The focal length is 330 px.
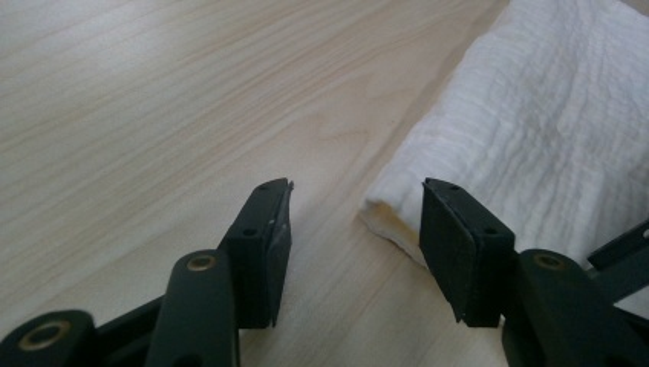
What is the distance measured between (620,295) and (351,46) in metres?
0.156

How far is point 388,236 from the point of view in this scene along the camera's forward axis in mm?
132

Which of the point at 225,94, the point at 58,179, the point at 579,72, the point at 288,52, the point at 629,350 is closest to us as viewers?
the point at 629,350

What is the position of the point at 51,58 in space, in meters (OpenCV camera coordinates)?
(-0.117, -0.053, 0.141)

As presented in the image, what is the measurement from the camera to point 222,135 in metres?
0.141

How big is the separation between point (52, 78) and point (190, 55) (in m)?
0.056

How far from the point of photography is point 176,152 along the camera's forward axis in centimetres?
13.3

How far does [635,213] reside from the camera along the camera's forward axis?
158 mm

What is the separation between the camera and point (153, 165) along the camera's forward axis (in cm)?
12.8

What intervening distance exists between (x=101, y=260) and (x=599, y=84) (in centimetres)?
27.0

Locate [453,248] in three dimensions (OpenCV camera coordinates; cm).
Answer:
(3.1, 1.6, 7.8)

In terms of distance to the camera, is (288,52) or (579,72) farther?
(579,72)

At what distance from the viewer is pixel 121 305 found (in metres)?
0.105

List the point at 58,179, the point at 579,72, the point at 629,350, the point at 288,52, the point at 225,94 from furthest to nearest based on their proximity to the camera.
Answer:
the point at 579,72 > the point at 288,52 > the point at 225,94 > the point at 58,179 > the point at 629,350

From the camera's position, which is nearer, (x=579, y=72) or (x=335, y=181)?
(x=335, y=181)

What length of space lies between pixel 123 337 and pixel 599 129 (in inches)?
9.09

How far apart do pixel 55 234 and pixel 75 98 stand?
59 mm

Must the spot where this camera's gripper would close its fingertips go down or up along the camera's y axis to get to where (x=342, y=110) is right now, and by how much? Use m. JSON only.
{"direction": "up", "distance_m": 0.042}

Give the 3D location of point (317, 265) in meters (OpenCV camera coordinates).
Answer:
(-0.002, 0.031, 0.124)

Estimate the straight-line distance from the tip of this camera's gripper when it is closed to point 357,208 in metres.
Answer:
0.026

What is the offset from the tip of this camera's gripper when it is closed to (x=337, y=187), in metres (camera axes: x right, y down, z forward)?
(-0.005, -0.005, 0.029)

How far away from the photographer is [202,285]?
0.063m

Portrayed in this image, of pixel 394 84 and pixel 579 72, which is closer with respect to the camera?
pixel 394 84

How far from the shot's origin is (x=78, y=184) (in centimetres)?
11.9

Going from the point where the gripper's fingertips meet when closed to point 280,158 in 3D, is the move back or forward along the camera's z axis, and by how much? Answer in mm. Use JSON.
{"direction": "forward", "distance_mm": 29}

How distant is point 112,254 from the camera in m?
0.111
